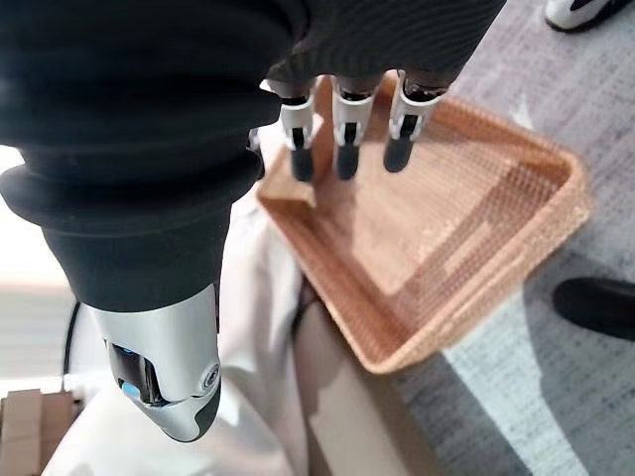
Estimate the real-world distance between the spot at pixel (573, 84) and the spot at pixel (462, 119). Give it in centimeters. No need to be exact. Approximately 23 centimeters
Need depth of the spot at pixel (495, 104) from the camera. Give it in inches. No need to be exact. Approximately 21 inches
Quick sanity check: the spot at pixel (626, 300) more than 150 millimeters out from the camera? Yes
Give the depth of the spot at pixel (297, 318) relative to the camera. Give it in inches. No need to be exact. Approximately 17 inches
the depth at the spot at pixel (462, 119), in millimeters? Approximately 386 millimeters
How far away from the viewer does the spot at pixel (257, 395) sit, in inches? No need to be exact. Approximately 14 inches
